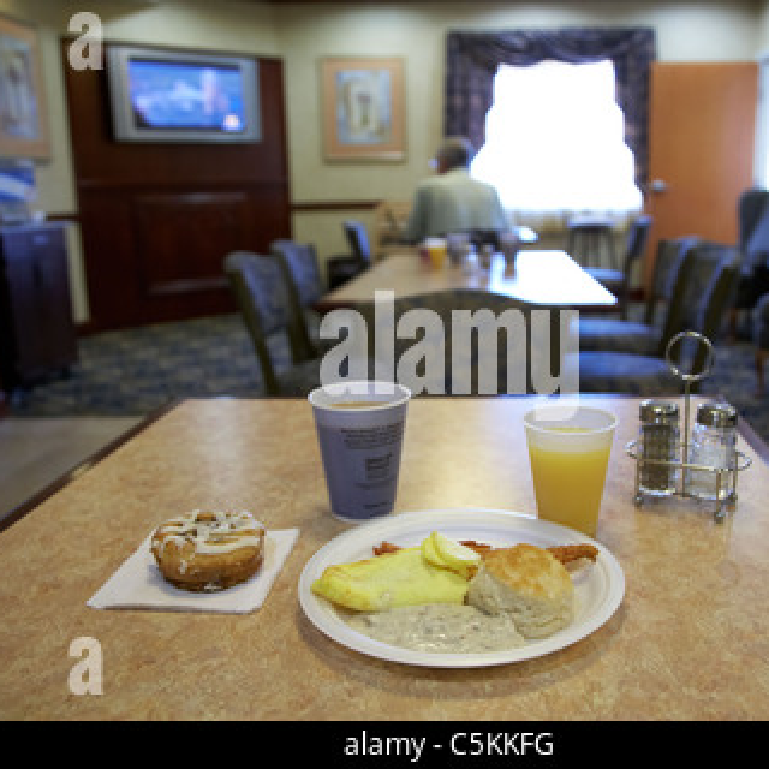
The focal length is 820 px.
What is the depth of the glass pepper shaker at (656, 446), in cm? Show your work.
Opposite edges: (659, 400), (657, 493)
True size ≈ 10.7 cm
Apparent size = √((659 - 657)² + (493 - 400)²) = 93 px
Distance from the camera = focal length × true size / apparent size = 820 × 10.7 / 93 = 94.3 cm
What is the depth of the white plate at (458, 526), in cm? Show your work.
Opposite edges: (297, 587), (626, 587)
True size ≈ 29.3 cm
Apparent size = 626 - 297 = 329 px
Distance from the camera = focal length × true size / apparent size = 820 × 29.3 / 329 = 73.0 cm
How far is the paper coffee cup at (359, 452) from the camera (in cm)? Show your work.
Opposite edges: (359, 381), (359, 522)
True size ≈ 14.7 cm
Apparent size = 522 - 381 = 141 px
Distance from the camera = focal length × true size / apparent size = 820 × 14.7 / 141 = 85.5 cm
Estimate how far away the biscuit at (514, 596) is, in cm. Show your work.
Opposite edges: (467, 591), (574, 591)
True size ≈ 8.5 cm
Apparent size = 574 - 467 = 107 px
Distance from the camera = focal length × true size / apparent size = 820 × 8.5 / 107 = 65.1 cm
